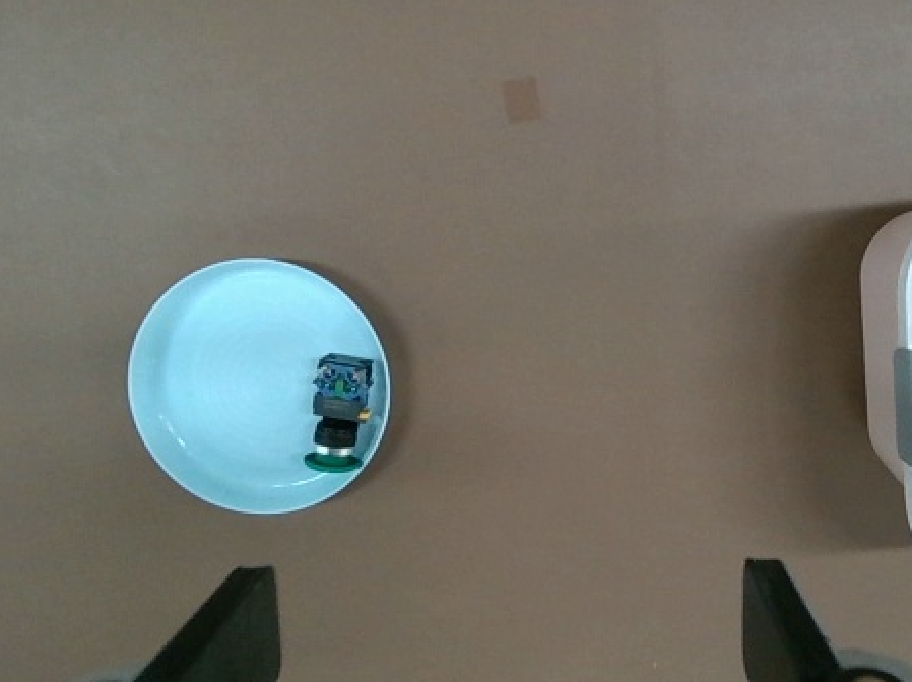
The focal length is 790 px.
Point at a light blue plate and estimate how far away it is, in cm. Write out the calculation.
Position in the image: (230, 342)
Edge pixels: (128, 385), (388, 385)
Span in pixels = 388 - 128 = 260 px
Real span: about 18.2 cm
Distance from the camera = focal length * real span / span in pixels = 790 * 18.2 / 260 = 55.3 cm
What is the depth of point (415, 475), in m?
0.58
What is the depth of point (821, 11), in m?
0.54
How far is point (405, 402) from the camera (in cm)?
57.3
